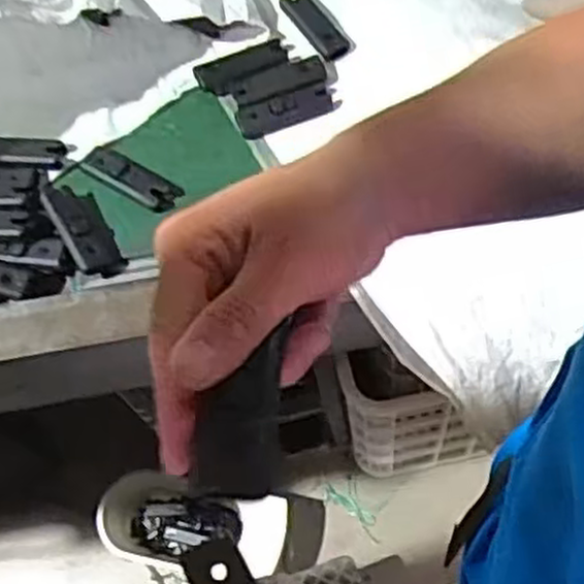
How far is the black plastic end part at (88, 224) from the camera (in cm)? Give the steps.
Endpoints: (52, 183), (104, 277)
Actual span ≈ 8.3 cm
Apparent span = √((104 − 52)² + (277 − 183)²) = 107 px
Focal length ≈ 810 px
Depth = focal length × actual span / apparent span = 810 × 8.3 / 107 = 62.8 cm
